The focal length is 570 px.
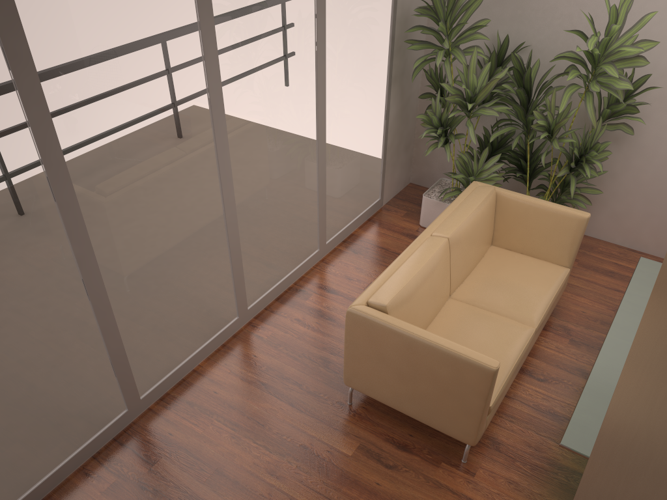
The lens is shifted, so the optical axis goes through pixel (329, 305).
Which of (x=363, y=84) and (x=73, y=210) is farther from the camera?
(x=363, y=84)

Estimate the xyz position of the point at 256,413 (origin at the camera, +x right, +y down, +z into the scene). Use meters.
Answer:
(-0.45, 0.68, 3.60)

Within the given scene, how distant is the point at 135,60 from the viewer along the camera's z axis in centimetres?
263

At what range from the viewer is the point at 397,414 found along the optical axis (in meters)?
3.60

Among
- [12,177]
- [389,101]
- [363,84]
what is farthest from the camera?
[389,101]

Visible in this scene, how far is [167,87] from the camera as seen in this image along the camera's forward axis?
9.30 feet

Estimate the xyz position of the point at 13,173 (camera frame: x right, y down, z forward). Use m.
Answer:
(-1.28, -0.54, 2.34)

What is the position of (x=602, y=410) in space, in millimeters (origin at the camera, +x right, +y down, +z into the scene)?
(1383, 529, 2907)

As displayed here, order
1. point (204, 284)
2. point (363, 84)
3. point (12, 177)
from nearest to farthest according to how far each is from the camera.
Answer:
point (12, 177)
point (204, 284)
point (363, 84)

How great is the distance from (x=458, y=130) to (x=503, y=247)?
1551 millimetres

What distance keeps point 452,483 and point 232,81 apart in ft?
8.40

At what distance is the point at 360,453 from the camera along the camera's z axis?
3374 millimetres

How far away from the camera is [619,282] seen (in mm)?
4639

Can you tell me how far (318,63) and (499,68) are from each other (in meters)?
1.57

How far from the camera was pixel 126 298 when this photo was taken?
3118 mm

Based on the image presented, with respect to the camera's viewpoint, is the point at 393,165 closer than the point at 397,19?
No

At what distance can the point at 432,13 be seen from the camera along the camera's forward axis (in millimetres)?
4270

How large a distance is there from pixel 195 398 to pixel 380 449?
1.23m

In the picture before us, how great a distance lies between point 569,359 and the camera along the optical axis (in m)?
3.97

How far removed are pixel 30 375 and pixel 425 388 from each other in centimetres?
201

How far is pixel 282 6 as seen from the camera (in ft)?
10.9

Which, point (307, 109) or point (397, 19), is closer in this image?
point (307, 109)

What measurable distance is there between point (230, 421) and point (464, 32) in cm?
316
